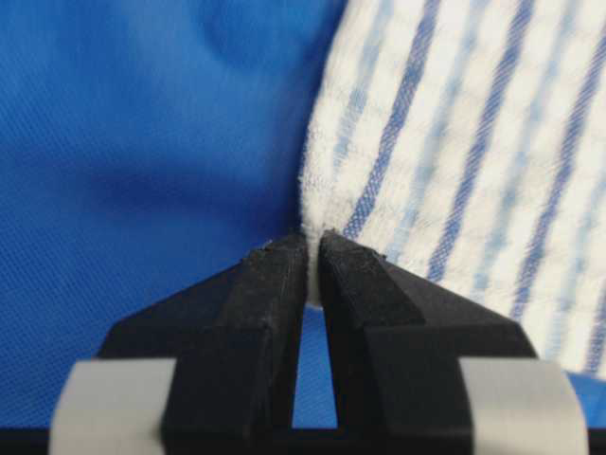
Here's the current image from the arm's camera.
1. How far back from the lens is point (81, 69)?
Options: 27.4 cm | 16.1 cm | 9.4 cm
16.1 cm
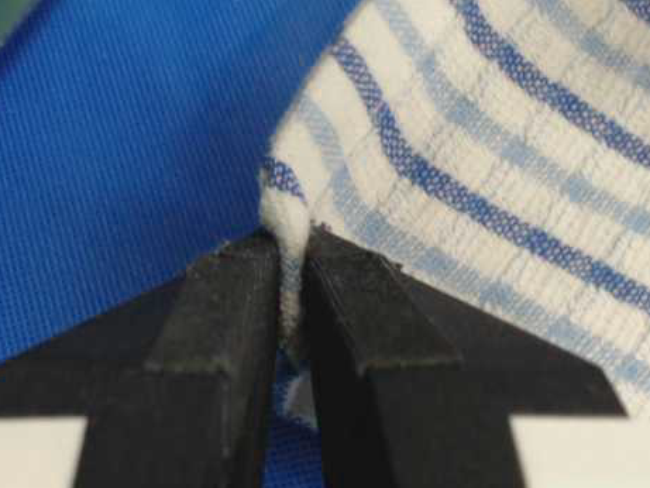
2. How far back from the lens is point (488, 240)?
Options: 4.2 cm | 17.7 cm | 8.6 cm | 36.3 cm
17.7 cm
